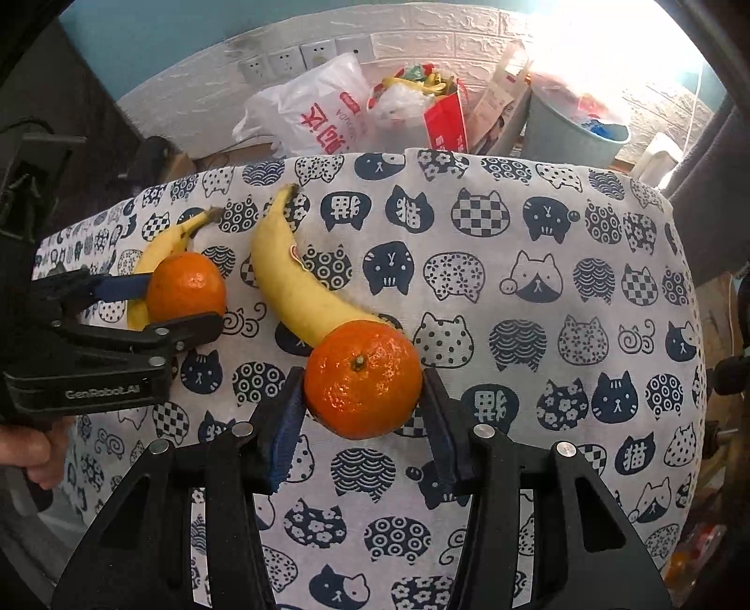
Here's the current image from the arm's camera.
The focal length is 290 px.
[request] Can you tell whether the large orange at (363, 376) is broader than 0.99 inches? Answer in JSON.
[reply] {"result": true}
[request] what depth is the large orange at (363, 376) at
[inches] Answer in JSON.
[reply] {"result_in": 3.7}
